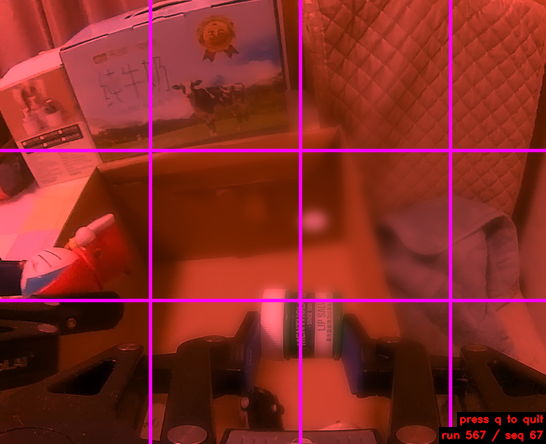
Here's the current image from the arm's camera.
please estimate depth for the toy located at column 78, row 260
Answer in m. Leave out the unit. 0.175
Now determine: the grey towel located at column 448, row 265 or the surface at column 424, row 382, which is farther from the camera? grey towel located at column 448, row 265
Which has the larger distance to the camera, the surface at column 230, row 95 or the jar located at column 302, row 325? surface at column 230, row 95
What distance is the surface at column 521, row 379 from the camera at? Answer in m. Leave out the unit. 0.068
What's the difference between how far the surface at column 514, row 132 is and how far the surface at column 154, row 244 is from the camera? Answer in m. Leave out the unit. 0.207
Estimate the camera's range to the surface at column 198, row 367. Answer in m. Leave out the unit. 0.081
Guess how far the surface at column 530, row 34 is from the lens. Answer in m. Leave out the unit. 0.476
